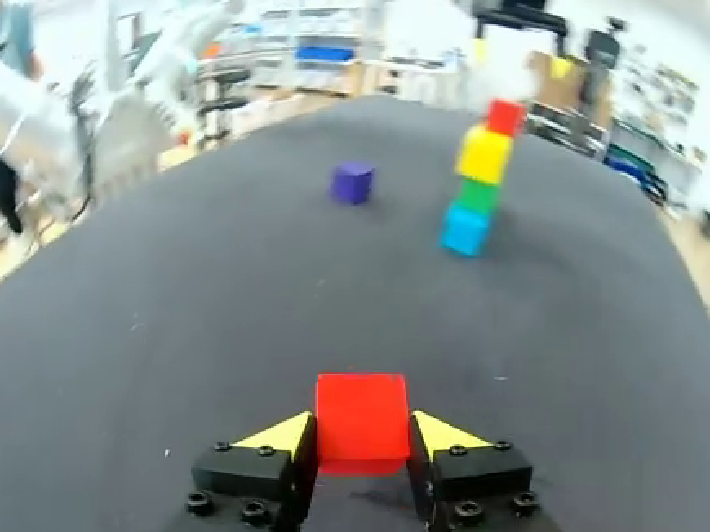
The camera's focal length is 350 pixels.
When you look at this picture and think about how far things are from the camera, which would you say is nearer, the spot at (456, 62) or the spot at (289, 359)?
Answer: Of the spot at (456, 62) and the spot at (289, 359), the camera is closer to the spot at (289, 359).
Out of the spot at (343, 350) and the spot at (490, 154), which is closer in?
Answer: Out of the spot at (343, 350) and the spot at (490, 154), closest to the camera is the spot at (343, 350).
depth from camera for the spot at (503, 208)
Answer: From the viewpoint of this photo, the spot at (503, 208) is 35.1 cm away.
From this vantage point, how far off is the spot at (532, 462)?
Answer: The camera is separated from the spot at (532, 462) by 13.7 cm.
I'd like the distance from the camera to the spot at (304, 2).
Answer: Relative to the camera, the spot at (304, 2) sits at a depth of 382.4 cm.
